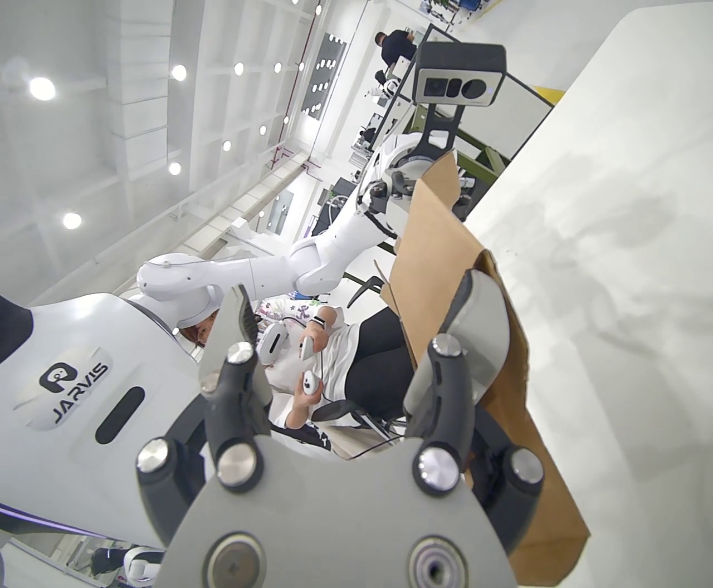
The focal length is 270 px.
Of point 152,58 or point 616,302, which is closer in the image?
point 616,302

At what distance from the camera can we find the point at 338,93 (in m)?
5.94

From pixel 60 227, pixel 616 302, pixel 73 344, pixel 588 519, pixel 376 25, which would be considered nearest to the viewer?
pixel 588 519

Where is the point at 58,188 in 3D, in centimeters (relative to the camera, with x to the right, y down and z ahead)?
(-394.3, -126.0, 333.0)

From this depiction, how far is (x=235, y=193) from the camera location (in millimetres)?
6221

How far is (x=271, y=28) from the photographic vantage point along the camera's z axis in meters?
4.89

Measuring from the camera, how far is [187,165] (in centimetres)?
480.3

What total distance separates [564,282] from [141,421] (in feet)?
1.74

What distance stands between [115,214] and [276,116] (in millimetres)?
4199

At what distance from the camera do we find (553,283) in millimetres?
295

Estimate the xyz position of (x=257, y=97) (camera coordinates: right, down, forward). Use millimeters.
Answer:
(-1930, -3966, 5570)

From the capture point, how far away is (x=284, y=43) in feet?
17.36

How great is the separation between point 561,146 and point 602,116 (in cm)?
6.2

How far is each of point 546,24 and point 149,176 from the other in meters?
5.48

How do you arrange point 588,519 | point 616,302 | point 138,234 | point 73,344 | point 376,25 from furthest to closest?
point 376,25 > point 138,234 > point 73,344 > point 616,302 > point 588,519

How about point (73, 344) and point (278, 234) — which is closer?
point (73, 344)

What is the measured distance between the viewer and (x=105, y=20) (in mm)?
2870

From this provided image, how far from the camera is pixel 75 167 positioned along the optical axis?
3.44 metres

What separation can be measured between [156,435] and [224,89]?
6112 mm

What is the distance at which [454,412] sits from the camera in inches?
2.74

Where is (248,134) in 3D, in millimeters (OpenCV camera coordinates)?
(-2247, -3340, 5947)

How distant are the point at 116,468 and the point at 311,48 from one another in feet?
26.10

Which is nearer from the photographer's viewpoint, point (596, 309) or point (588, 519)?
point (588, 519)
